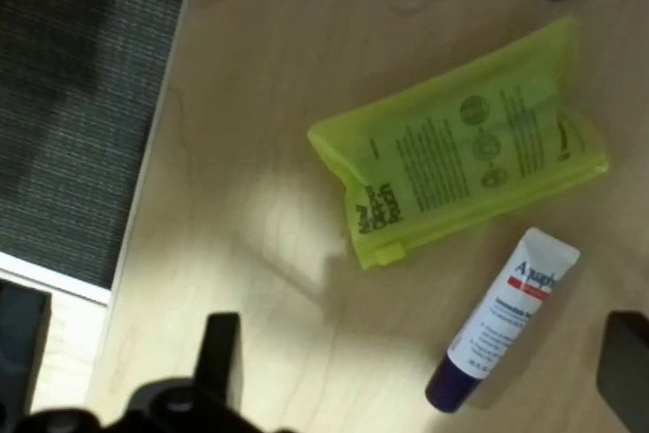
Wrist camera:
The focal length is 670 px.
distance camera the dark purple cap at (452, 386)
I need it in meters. 0.274 m or so.
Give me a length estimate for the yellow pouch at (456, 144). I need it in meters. Best guess, 0.083 m.
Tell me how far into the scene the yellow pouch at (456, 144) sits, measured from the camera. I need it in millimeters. The depth is 232 mm.
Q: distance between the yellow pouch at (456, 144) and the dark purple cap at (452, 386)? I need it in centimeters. Roughly 10.1 cm.
